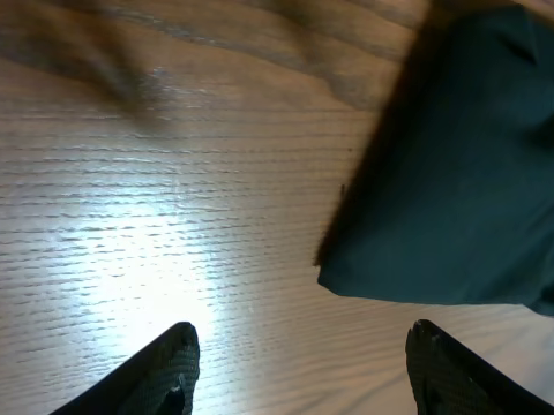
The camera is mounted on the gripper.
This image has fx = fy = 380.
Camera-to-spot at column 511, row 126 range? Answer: 15.8 cm
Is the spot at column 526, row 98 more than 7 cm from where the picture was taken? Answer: Yes
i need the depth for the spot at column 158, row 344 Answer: 8.0 cm
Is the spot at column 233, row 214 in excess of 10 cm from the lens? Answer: Yes
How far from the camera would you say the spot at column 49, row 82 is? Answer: 11.4 cm
